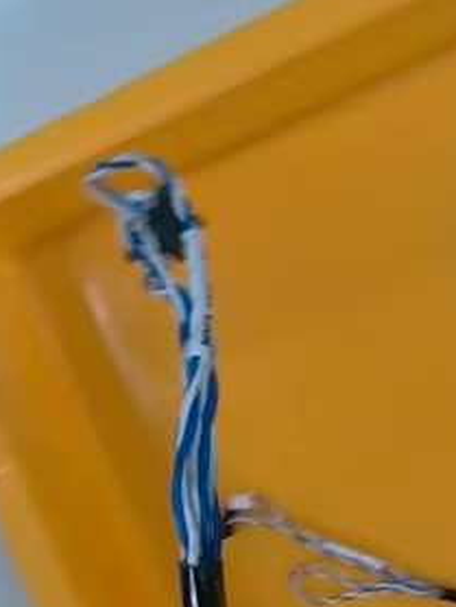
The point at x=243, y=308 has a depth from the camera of 32.7 centimetres.
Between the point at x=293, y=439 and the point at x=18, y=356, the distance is 10.7 centimetres.
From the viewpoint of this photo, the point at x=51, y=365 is 33.6 centimetres away.
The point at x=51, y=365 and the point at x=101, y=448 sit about 3.8 centimetres from each other.
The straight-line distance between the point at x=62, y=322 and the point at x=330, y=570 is 14.3 centimetres.
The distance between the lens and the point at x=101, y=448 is 33.8 centimetres.
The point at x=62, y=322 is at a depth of 34.2 centimetres.
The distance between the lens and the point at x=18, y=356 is 31.6 centimetres.
